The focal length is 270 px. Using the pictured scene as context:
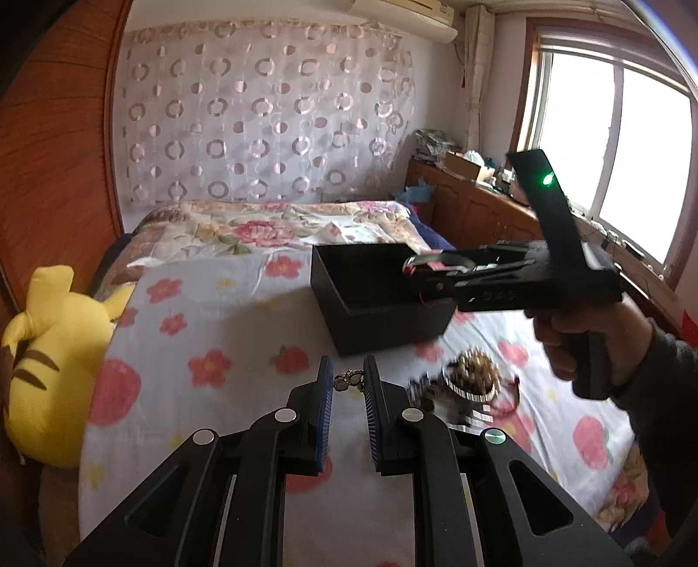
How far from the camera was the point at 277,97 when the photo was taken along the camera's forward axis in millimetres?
1479

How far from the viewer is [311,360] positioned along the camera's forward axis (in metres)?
0.249

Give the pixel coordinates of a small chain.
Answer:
[347, 380]

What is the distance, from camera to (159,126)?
4.134ft

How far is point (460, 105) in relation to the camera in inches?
69.28

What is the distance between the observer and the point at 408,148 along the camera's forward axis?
2.044m

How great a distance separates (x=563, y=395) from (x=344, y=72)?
2.209m

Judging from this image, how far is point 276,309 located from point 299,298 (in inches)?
1.35

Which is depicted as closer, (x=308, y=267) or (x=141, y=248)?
(x=308, y=267)

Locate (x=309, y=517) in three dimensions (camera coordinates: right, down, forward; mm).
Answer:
(-27, 149, 134)

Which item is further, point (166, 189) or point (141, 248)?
point (166, 189)

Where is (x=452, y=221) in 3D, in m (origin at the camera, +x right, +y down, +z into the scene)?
(0.753, -0.548, 1.798)

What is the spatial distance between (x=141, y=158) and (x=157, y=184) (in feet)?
0.869

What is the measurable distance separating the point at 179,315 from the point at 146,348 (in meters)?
0.059

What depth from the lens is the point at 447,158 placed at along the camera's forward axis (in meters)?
1.729

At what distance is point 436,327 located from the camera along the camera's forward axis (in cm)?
27.9

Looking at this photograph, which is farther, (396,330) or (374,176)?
(374,176)

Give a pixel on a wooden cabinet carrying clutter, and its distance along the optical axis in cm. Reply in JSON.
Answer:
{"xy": [471, 204], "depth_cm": 160.1}

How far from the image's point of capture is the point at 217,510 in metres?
0.044
